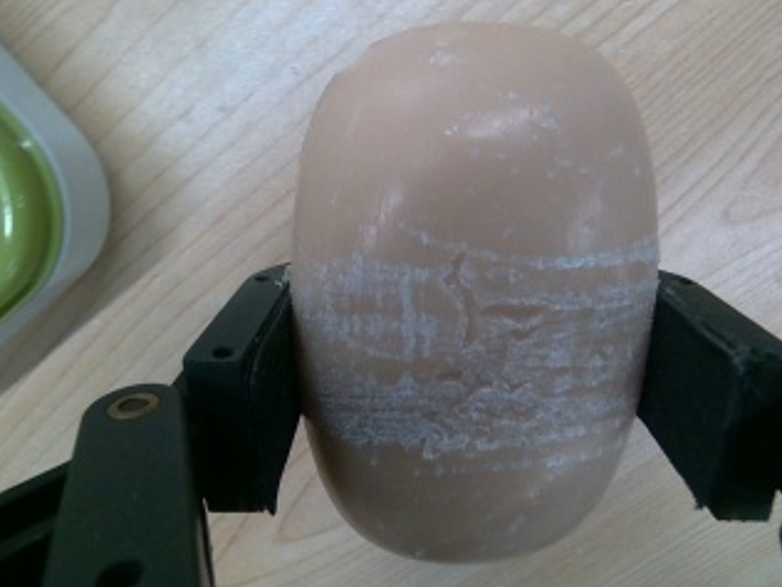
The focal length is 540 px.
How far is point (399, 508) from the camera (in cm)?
7.5
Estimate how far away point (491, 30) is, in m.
0.07
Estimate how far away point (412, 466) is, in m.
0.07
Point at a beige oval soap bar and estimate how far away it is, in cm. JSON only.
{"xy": [468, 184], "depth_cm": 6.2}
